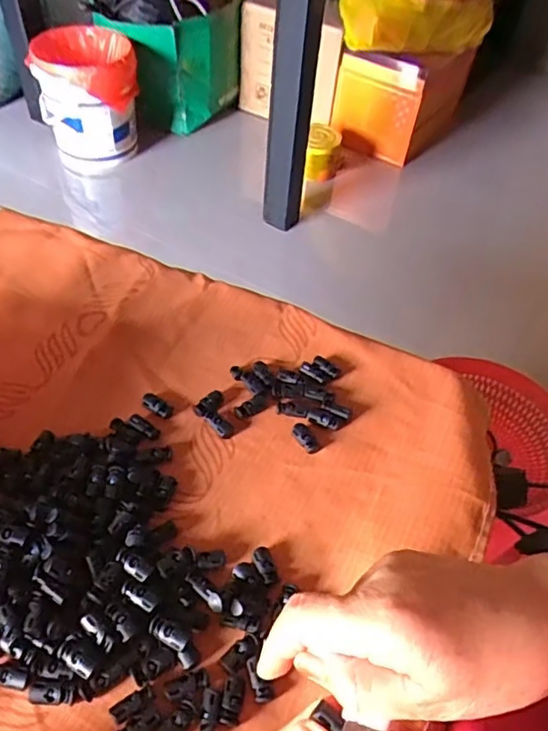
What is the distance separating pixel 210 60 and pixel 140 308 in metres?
1.376

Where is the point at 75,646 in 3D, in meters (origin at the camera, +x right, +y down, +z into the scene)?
(-0.122, 0.174, 0.323)

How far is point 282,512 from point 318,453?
0.063 metres

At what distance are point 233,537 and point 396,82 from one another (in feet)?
5.414

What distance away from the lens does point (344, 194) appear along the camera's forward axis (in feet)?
6.167

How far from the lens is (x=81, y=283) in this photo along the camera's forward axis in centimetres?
57.7

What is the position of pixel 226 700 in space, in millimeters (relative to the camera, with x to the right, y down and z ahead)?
(-28, 201, 312)

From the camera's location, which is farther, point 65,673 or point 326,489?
point 326,489

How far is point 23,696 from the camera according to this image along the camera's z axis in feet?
1.023

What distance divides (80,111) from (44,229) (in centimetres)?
105.6

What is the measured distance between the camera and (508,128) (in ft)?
7.006

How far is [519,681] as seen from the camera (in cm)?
22.5

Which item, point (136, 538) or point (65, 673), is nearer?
point (65, 673)

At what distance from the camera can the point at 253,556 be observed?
0.380m

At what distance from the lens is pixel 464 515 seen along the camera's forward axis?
1.336ft

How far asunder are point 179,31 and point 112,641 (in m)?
1.603

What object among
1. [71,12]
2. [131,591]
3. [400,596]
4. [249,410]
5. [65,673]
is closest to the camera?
[400,596]

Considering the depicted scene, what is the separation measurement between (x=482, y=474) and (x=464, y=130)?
182.1cm

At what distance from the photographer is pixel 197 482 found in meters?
0.428

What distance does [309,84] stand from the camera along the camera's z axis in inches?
48.79

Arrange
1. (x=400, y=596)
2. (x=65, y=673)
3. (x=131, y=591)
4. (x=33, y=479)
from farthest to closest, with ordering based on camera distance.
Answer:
1. (x=33, y=479)
2. (x=131, y=591)
3. (x=65, y=673)
4. (x=400, y=596)

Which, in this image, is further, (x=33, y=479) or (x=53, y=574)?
(x=33, y=479)

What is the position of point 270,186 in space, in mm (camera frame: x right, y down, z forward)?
(-12, -468, 1579)
